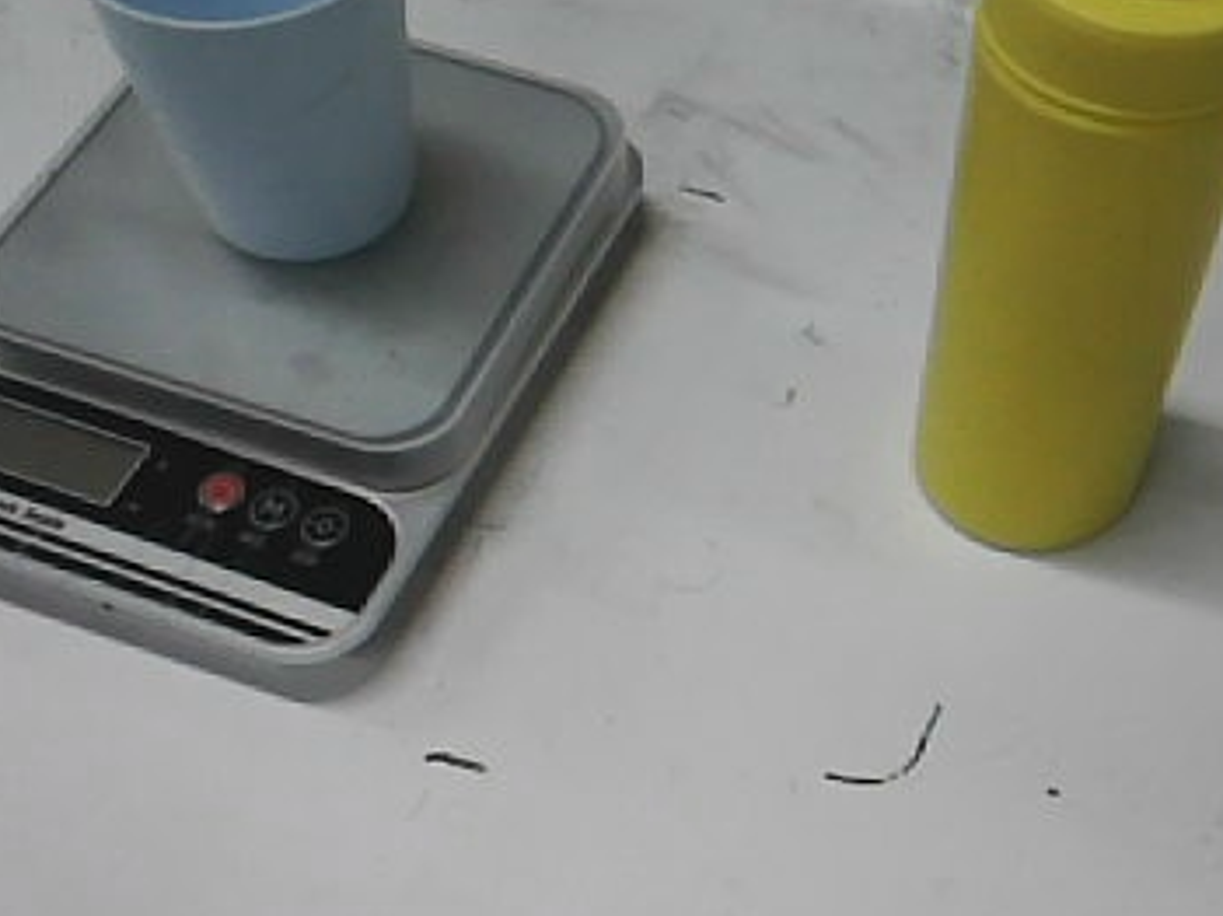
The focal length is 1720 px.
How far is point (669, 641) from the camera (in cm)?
44.7
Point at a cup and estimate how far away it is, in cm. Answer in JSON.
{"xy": [274, 57], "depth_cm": 39.2}
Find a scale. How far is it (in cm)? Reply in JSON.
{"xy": [211, 456], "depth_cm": 44.3}
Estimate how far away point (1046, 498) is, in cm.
44.7
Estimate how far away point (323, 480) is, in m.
0.44
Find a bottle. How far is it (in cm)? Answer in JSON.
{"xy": [1130, 12], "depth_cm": 33.0}
